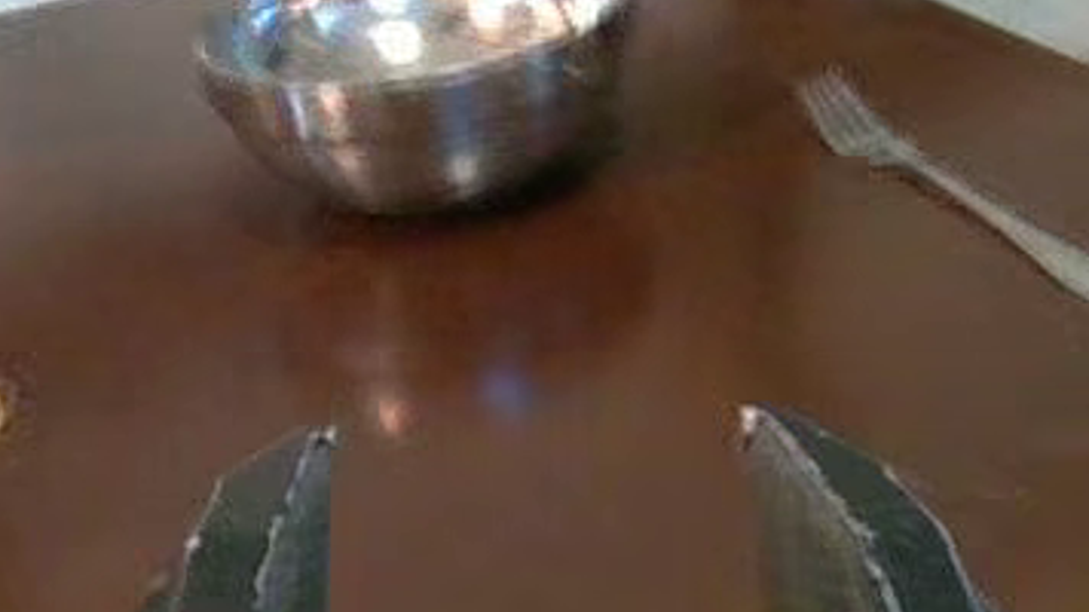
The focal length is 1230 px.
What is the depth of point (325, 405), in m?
0.355
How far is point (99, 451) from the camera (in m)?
0.345
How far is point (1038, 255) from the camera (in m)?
0.354
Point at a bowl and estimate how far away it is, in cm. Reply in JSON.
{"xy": [432, 105], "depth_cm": 37.2}
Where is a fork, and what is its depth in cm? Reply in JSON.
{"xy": [845, 120], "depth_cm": 44.5}
